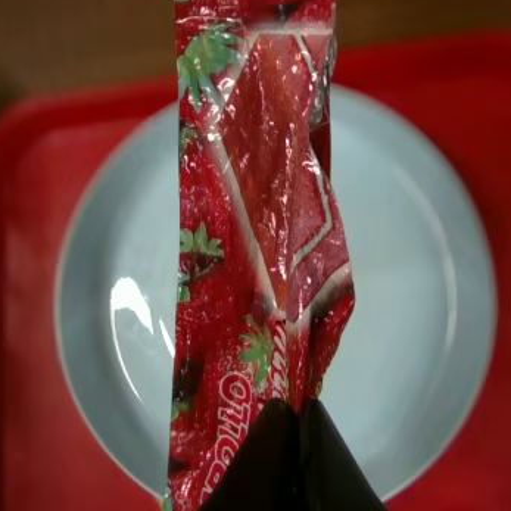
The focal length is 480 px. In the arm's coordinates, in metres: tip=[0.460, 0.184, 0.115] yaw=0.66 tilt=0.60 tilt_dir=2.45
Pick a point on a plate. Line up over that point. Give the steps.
Plate: pixel (404, 380)
Where the gripper would land: (331, 367)
Gap right in the picture ~ 0.031 m
Gap up in the picture ~ -0.005 m
Picture right, in the arm's axes = (cos(yaw), sin(yaw)) = (cos(0.66), sin(0.66)) = (0.790, 0.613)
Picture up, in the arm's axes = (-sin(yaw), cos(yaw)) = (-0.613, 0.790)
Move = gap right * picture right + gap up * picture up = 0.031 * (0.790, 0.613) + (-0.005) * (-0.613, 0.790) = (0.028, 0.015) m
Goal = tip + move = (0.460, 0.184) + (0.028, 0.015) = (0.488, 0.199) m
Length of the move = sqrt(0.028**2 + 0.015**2) = 0.032 m
Lined up to begin with (within 0.02 m)? 0.032 >= 0.02, so no
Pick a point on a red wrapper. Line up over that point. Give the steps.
Red wrapper: pixel (265, 284)
Where the gripper would land: (331, 367)
Gap right in the picture ~ -0.005 m
Gap up in the picture ~ 0.026 m
Picture right, in the arm's axes = (cos(yaw), sin(yaw)) = (cos(0.66), sin(0.66)) = (0.790, 0.613)
Picture up, in the arm's axes = (-sin(yaw), cos(yaw)) = (-0.613, 0.790)
Move = gap right * picture right + gap up * picture up = -0.005 * (0.790, 0.613) + 0.026 * (-0.613, 0.790) = (-0.020, 0.017) m
Goal = tip + move = (0.460, 0.184) + (-0.020, 0.017) = (0.440, 0.201) m
Length of the move = sqrt((-0.020)**2 + 0.017**2) = 0.026 m
Lined up to begin with (within 0.02 m)? 0.026 >= 0.02, so no
